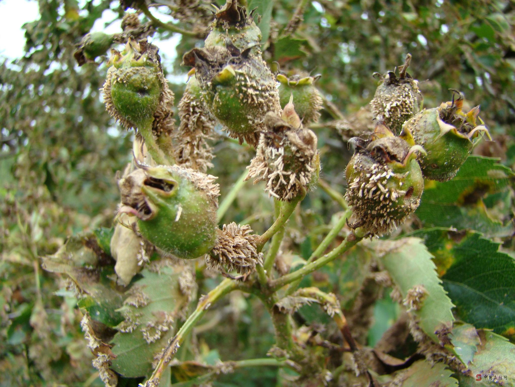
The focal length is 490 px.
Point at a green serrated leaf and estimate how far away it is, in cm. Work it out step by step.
Pixel: (149, 319)
Edges: (121, 374), (177, 265)
Span in pixels = sqrt((177 - 121)**2 + (374 - 265)**2) = 123 px
Real span ~ 2.1 cm
Depth = focal length * real span / span in pixels = 490 * 2.1 / 123 = 8.4 cm
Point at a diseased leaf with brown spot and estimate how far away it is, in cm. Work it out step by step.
Pixel: (415, 274)
Edges: (393, 240), (445, 327)
Span in pixels = sqrt((445 - 393)**2 + (327 - 240)**2) = 101 px
Real span ~ 1.8 cm
Depth = focal length * real span / span in pixels = 490 * 1.8 / 101 = 8.7 cm
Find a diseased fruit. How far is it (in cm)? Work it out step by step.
Pixel: (383, 183)
Edges: (377, 234), (389, 132)
Span in pixels = sqrt((389 - 377)**2 + (234 - 132)**2) = 103 px
Real span ~ 1.4 cm
Depth = focal length * real span / span in pixels = 490 * 1.4 / 103 = 6.7 cm
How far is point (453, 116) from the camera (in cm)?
7.1
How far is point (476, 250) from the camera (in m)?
0.093
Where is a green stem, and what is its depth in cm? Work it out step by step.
Pixel: (318, 261)
Edges: (271, 289), (362, 235)
Span in pixels = sqrt((362 - 271)**2 + (289 - 235)**2) = 106 px
Real span ~ 1.7 cm
Depth = focal length * real span / span in pixels = 490 * 1.7 / 106 = 7.9 cm
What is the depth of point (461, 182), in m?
0.102
